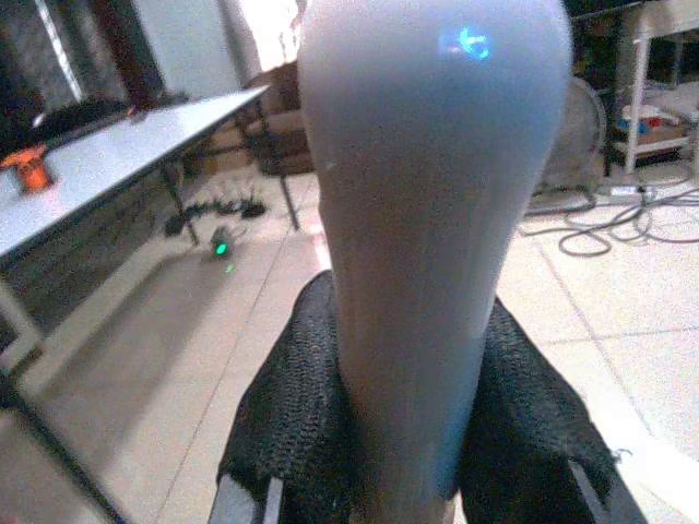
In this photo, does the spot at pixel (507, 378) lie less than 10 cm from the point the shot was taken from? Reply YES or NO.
YES
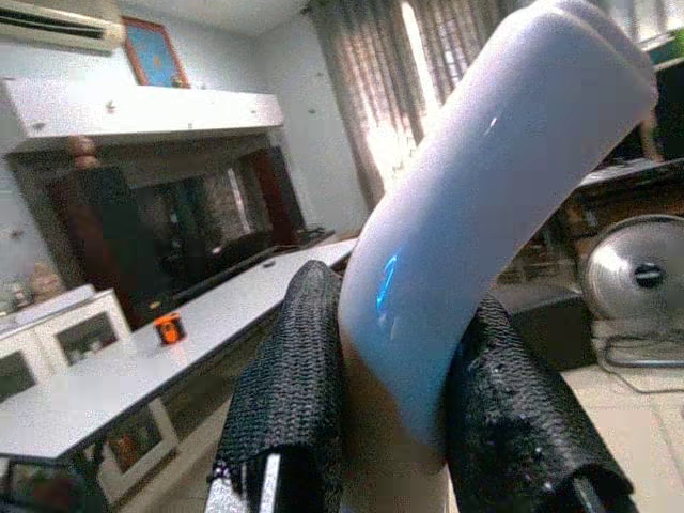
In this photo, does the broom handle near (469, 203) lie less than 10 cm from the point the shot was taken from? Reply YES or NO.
YES
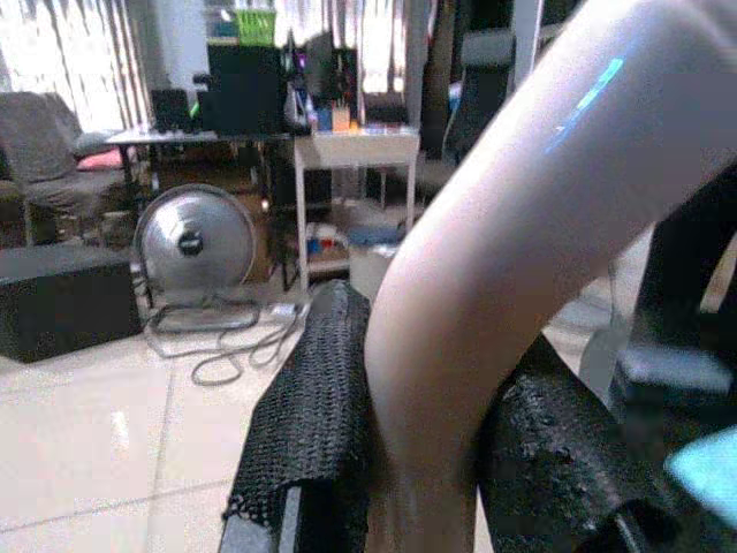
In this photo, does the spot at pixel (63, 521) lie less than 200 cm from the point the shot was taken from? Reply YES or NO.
YES
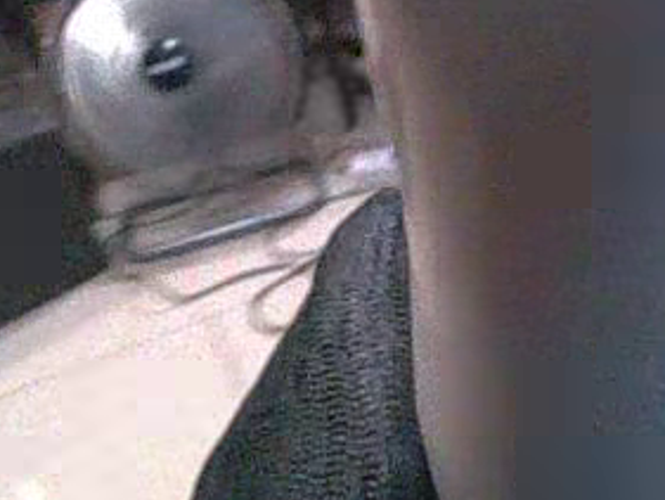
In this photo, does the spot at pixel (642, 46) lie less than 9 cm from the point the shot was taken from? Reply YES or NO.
YES
